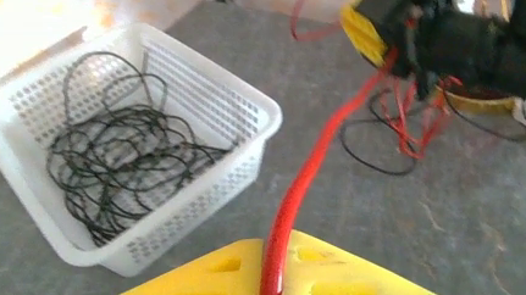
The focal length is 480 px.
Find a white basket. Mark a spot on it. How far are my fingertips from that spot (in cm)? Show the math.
Where the fingertips would meet: at (277, 259), depth ≈ 9.4 cm
White basket: at (17, 117), depth ≈ 65.0 cm
Forward = object depth − fingertip depth = 65.0 − 9.4 = 55.6 cm
Right of the fingertips ≈ -34.6 cm
Down from the fingertips ≈ 1.4 cm
Distance = √(forward² + right² + down²) = √(55.6² + (-34.6)² + 1.4²) = 65.5 cm
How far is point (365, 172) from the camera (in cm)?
58.3
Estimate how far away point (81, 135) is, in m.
0.679
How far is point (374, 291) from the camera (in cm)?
6.8
